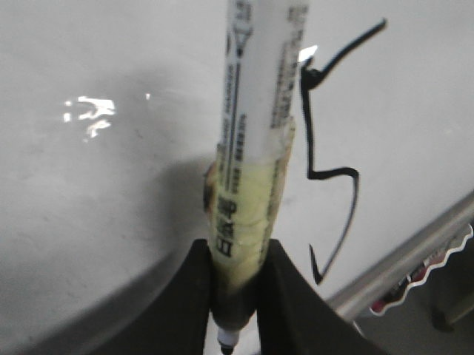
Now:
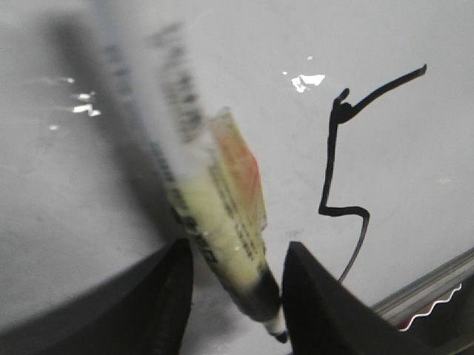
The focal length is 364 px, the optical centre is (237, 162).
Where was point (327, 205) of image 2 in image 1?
[315, 169]
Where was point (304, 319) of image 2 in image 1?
on the gripper
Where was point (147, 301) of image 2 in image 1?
on the gripper
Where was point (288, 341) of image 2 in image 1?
hidden
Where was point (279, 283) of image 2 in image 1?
hidden
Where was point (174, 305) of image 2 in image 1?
on the gripper
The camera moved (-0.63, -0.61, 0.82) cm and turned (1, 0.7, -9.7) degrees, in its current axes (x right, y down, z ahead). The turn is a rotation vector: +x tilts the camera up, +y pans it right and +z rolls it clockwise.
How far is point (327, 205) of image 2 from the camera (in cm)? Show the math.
Match in image 1: (315, 169)
Lens distortion: small
With the camera's turn undone = (315, 169) rotated by (-1, -0.7, 9.7) degrees = (308, 188)
Parallax in x = 308 - 327 = -19 px
Pixels from centre = 308 - 237 = 71 px
Depth = (focal length * move right - pixels from centre * move ahead) / parallax = (364 * (-0.63) - 71 * 0.82) / (-19) = (-229.32 - 58.22) / (-19) = -287.54 / (-19) = 15.1 cm
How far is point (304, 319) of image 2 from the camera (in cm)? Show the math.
Match in image 1: it moves with the camera, so can't triangulate
Depth by eye ~ 10.6 cm
